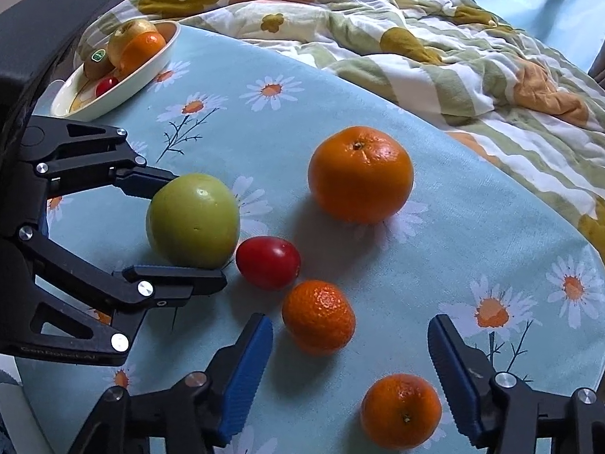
Prompt: How much is the width of the red tomato? Measure in cm. No need to be exact. Number only.
Response: 3

Prompt: What is the depth value of the pale blue tablecloth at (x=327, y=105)? Measure in cm. No need to be exact. Number only.
Response: 23

Prompt: Which lies at the greater depth: the rumpled quilt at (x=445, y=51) or the cream oval bowl?
Response: rumpled quilt

